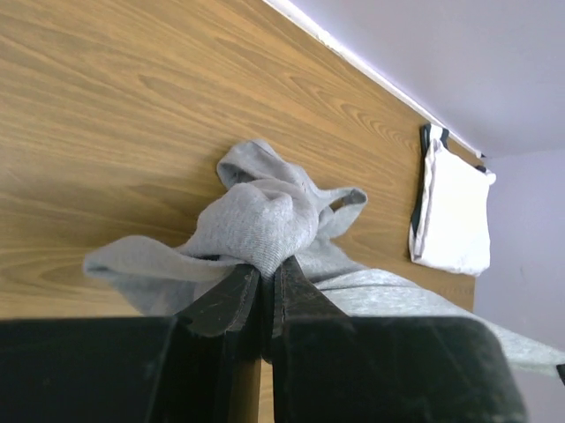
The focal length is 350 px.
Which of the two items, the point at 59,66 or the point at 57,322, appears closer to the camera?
the point at 57,322

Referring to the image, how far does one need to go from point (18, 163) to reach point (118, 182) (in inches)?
2.59

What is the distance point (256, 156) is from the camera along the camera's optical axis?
0.33 m

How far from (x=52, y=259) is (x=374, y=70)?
472mm

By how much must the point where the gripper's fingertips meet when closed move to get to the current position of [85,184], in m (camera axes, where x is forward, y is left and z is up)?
(0.114, 0.148, 0.041)

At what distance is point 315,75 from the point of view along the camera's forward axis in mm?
427

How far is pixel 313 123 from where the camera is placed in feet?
1.40

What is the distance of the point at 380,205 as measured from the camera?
1.703 feet

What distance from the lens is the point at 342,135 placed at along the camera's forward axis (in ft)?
1.51

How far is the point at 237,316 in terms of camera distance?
0.07 m

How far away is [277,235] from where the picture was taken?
13.7cm

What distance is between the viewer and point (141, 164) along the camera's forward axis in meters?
0.29

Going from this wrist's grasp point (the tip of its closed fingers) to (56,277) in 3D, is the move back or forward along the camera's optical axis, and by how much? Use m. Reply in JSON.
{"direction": "forward", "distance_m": 0.102}

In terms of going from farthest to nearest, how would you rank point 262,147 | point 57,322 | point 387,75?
point 387,75 → point 262,147 → point 57,322

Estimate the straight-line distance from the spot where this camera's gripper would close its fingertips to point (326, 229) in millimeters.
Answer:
239

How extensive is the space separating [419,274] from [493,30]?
37.4 cm

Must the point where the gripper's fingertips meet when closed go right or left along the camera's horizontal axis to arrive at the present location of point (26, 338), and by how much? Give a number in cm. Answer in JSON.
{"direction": "left", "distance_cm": 1.9}

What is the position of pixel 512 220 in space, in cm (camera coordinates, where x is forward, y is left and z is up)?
(74.6, -49.6, -0.9)

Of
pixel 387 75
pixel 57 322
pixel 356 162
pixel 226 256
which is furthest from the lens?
pixel 387 75

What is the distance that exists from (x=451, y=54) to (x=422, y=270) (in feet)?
1.13

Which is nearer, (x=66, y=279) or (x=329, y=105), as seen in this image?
(x=66, y=279)

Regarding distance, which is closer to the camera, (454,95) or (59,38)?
(59,38)

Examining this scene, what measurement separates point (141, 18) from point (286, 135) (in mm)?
179

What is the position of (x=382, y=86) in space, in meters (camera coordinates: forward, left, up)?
(0.525, -0.149, 0.198)

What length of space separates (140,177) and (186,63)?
0.379 feet

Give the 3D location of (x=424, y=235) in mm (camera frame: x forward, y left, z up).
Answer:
(555, -224, -31)

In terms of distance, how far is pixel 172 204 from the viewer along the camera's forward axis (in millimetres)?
309
